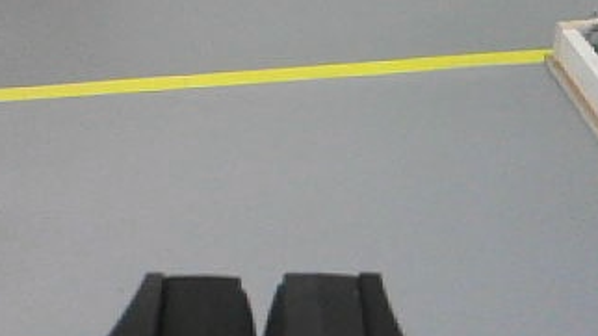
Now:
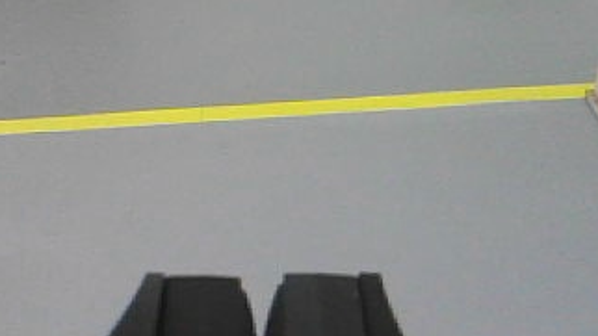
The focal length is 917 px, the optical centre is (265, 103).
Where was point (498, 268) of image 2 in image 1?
[460, 211]
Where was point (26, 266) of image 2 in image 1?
[24, 216]
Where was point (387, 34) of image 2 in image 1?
[360, 8]
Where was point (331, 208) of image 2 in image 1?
[307, 162]
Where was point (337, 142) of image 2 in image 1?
[313, 104]
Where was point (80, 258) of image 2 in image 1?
[74, 209]
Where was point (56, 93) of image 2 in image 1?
[48, 65]
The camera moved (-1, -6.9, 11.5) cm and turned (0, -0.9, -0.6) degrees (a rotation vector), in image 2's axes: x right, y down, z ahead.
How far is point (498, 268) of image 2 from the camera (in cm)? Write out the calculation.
In image 1: (460, 211)
Lens distortion: small
Corrected for the turn = (460, 211) rotated by (0, 0.9, 0.6) degrees = (474, 213)
Disparity in y = 213 - 268 = -55 px
Pixels from centre = 213 - 103 = 110 px
Depth = (focal length × move down - pixels from centre × move ahead) / disparity = (917 × (-6.9) - 110 × 11.5) / (-55) = (-6327.3 - 1265) / (-55) = -7592.3 / (-55) = 138.0 cm
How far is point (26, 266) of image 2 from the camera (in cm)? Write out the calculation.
In image 1: (24, 216)
Lens distortion: small
Corrected for the turn = (24, 216) rotated by (0, 0.9, 0.6) degrees = (38, 213)
Disparity in y = 213 - 266 = -53 px
Pixels from centre = 213 - 103 = 110 px
Depth = (focal length × move down - pixels from centre × move ahead) / disparity = (917 × (-6.9) - 110 × 11.5) / (-53) = (-6327.3 - 1265) / (-53) = -7592.3 / (-53) = 143.3 cm
